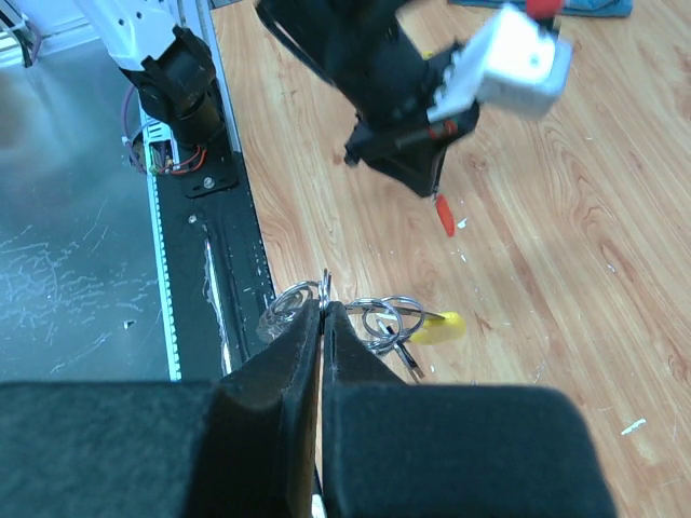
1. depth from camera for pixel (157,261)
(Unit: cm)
roughly 50 cm
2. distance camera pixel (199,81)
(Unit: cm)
roughly 46 cm
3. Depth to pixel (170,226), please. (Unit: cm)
roughly 52 cm
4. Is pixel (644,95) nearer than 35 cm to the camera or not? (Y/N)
N
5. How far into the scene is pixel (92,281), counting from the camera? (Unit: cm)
roughly 51 cm
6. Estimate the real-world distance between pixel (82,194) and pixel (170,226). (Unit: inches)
roughly 6 in
